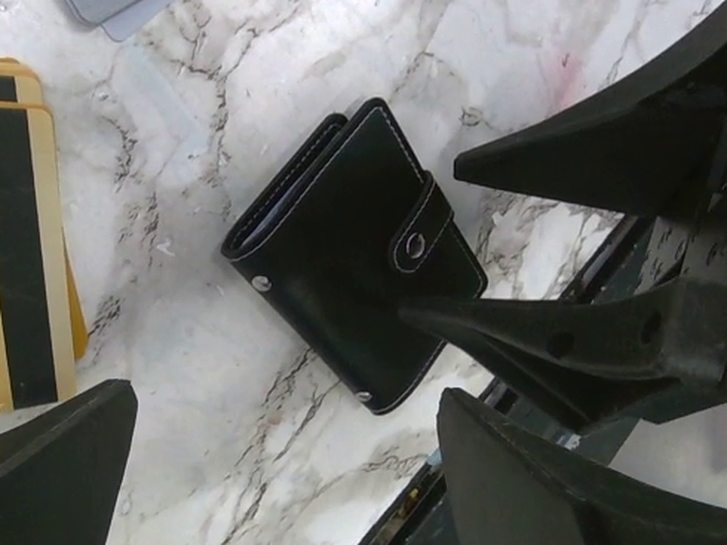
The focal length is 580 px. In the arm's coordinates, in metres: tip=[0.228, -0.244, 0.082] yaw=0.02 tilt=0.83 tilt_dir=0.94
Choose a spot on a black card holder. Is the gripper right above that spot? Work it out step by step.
Black card holder: pixel (352, 233)
Where the gripper would land: (179, 343)
Gap right in the picture ≈ 0.061 m
Gap up in the picture ≈ 0.036 m
Picture right, in the arm's axes = (cos(yaw), sin(yaw)) = (cos(0.02), sin(0.02)) = (1.000, 0.020)
Picture up, in the arm's axes = (-sin(yaw), cos(yaw)) = (-0.020, 1.000)
Move = gap right * picture right + gap up * picture up = 0.061 * (1.000, 0.020) + 0.036 * (-0.020, 1.000) = (0.060, 0.037) m
Goal = tip + move = (0.228, -0.244) + (0.060, 0.037) = (0.288, -0.207) m
Length of the move = sqrt(0.060^2 + 0.037^2) = 0.070 m
Lined up (within 0.02 m)? 0.070 >= 0.02, so no
